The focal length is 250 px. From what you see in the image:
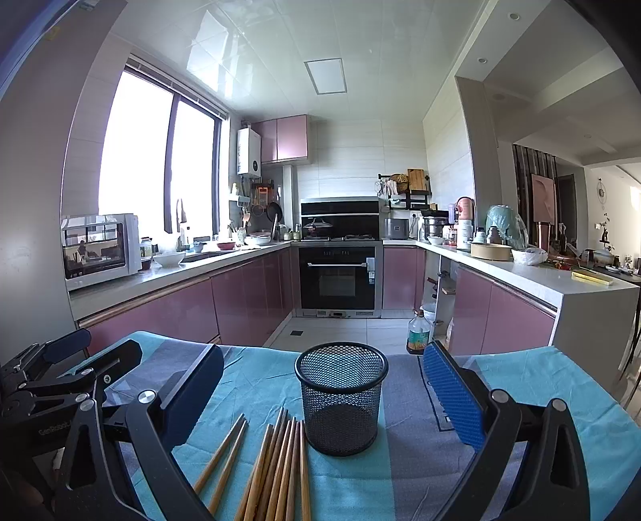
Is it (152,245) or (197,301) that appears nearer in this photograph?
(197,301)

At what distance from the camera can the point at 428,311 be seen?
1.829 meters

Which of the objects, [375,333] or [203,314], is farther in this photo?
[375,333]

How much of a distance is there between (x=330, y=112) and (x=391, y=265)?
73.84 inches

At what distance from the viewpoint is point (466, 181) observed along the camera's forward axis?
1.546m

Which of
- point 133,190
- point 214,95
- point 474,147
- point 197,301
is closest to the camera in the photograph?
point 197,301

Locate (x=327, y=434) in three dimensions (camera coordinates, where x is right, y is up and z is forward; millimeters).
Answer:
(5, -152, 204)

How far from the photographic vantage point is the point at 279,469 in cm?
18.0

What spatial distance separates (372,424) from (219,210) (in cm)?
251.3

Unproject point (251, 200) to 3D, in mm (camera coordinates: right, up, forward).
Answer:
(-801, 874, 2609)

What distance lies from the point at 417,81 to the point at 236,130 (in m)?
1.927

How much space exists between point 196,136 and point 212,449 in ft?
8.108

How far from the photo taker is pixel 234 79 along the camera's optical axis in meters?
1.520

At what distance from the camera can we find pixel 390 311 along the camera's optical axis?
95.72 inches

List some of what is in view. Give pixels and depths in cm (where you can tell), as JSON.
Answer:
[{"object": "black mesh cup", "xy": [341, 397]}, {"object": "floor", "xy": [380, 334], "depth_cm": 210.4}, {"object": "oven", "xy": [339, 277], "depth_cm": 244.4}, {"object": "microwave", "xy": [100, 249]}]

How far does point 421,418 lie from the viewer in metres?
0.246

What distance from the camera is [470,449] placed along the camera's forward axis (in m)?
0.177

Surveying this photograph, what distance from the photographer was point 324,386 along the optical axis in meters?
0.190
